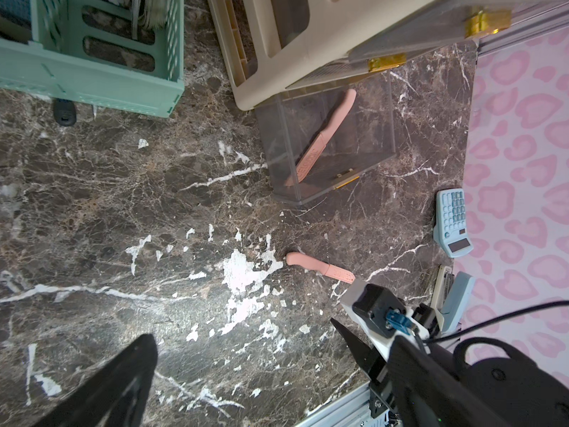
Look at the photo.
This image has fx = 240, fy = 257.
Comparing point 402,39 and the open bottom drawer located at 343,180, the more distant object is the open bottom drawer located at 343,180.
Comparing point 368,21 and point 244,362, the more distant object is point 244,362.
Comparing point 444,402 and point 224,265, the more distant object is point 224,265.
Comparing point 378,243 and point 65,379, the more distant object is point 378,243.
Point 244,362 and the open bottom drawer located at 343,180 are 271 millimetres apart.
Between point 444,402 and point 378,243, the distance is 432 millimetres.
